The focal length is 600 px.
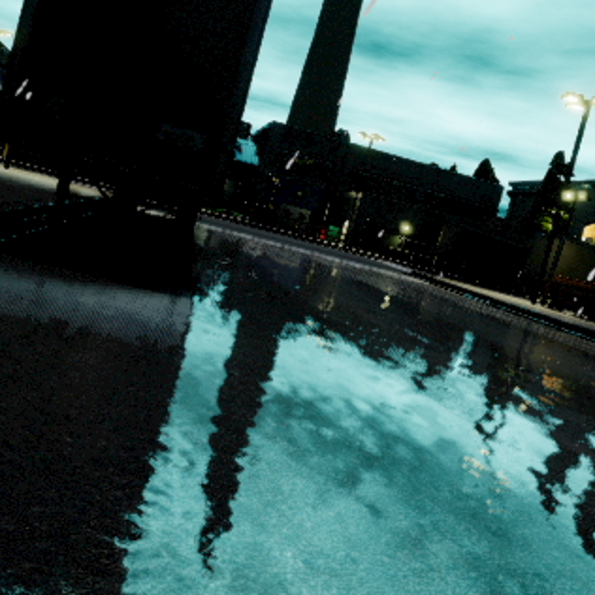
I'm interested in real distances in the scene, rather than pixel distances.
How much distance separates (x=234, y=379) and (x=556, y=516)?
6.61 feet

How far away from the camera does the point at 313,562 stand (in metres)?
2.28

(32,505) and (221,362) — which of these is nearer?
(32,505)

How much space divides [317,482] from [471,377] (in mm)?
4390

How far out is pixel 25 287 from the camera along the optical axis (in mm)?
5103

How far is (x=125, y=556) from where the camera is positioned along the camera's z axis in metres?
1.95

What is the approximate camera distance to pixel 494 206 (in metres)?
63.6

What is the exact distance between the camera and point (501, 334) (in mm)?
13183

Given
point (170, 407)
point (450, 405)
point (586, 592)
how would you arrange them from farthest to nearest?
point (450, 405)
point (170, 407)
point (586, 592)

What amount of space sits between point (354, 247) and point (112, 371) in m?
49.9

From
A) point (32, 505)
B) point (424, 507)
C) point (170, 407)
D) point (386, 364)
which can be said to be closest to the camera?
point (32, 505)

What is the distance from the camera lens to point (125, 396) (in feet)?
10.8

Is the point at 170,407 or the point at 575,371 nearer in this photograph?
the point at 170,407

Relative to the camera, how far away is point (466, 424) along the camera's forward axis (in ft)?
15.9

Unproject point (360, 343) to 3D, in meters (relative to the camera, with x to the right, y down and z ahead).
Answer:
(0.68, 0.48, 7.11)

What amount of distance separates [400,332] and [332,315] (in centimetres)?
103

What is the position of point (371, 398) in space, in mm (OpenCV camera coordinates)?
(536, 731, 4803)

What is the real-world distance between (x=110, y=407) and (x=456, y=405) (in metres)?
3.26

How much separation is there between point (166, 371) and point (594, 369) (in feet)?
30.8

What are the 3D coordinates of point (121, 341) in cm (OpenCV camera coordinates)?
(-129, 30, 431)

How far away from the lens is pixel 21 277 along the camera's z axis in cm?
543

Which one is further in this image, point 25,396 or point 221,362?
point 221,362

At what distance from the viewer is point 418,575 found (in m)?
2.43
